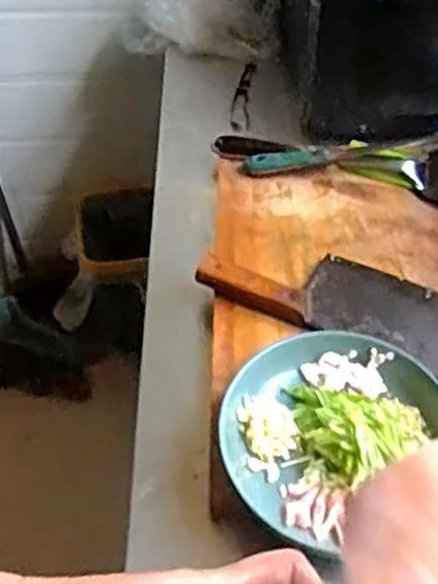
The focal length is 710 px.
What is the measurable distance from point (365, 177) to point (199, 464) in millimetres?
396

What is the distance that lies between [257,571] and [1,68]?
114.8 centimetres

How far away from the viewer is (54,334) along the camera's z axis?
4.957ft

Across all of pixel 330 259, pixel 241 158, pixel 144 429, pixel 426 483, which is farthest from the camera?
pixel 241 158

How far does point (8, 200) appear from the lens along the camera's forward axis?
1505 mm

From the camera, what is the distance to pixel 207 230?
77.9cm

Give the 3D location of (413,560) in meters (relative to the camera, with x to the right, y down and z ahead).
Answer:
(0.065, 0.089, 0.249)

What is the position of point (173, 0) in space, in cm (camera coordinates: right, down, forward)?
(-6.9, -43.5, 100.9)

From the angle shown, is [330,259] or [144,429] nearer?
[144,429]

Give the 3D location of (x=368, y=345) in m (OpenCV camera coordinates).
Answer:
(0.131, 0.046, 0.627)

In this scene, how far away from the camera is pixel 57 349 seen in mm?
1516

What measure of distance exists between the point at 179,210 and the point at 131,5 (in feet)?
1.900

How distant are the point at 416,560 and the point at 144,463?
40.1 cm

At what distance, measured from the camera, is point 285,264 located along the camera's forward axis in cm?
74.4

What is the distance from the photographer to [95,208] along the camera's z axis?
1.486 metres

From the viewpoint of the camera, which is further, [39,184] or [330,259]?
[39,184]

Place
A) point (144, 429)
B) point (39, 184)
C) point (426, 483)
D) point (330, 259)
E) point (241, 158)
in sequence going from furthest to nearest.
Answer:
point (39, 184), point (241, 158), point (330, 259), point (144, 429), point (426, 483)

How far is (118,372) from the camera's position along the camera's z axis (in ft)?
4.894

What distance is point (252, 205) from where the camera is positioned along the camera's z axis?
80.1 centimetres

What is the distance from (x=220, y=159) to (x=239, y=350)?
282mm

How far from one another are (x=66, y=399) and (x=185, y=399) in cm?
91.3

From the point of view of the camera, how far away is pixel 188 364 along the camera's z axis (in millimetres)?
676
